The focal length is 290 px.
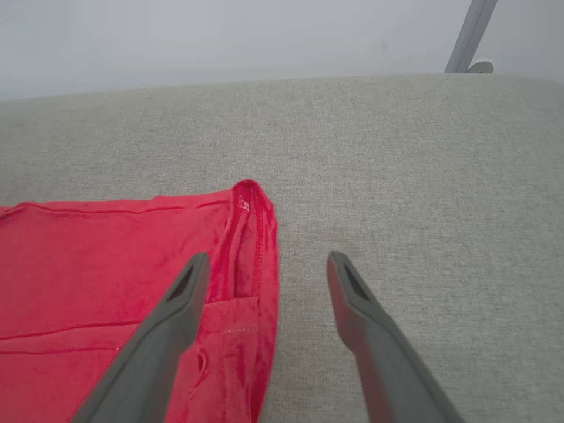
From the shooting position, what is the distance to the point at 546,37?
0.496 m

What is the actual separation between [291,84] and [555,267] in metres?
0.273

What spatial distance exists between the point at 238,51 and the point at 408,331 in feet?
1.487

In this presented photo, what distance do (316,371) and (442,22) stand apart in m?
0.499

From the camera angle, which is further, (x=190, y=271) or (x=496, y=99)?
(x=496, y=99)

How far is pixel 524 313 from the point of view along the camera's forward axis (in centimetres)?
16.5

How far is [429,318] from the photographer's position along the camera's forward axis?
164mm

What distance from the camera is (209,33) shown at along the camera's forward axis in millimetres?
438

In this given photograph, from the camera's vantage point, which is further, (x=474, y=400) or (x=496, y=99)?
(x=496, y=99)

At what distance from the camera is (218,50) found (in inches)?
17.99

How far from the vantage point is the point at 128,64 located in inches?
18.34

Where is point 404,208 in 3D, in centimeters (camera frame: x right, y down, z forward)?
(8.5, -0.2, 20.8)

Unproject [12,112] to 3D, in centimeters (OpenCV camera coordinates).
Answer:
(-32.5, -12.1, 32.8)

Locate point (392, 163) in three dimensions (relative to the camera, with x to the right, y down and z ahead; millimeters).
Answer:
(85, -37, 235)

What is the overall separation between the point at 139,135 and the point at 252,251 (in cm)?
17.7

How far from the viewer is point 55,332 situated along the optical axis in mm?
156

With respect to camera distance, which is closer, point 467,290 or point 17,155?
point 467,290

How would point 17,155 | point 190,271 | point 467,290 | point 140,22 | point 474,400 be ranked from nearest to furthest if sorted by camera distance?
point 190,271
point 474,400
point 467,290
point 17,155
point 140,22

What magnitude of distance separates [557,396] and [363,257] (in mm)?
118

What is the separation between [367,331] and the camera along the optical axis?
7.5 cm

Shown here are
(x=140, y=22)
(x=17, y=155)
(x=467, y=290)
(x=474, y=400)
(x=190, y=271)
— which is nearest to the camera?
(x=190, y=271)

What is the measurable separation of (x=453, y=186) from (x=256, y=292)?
163 millimetres

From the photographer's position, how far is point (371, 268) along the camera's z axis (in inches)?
7.13
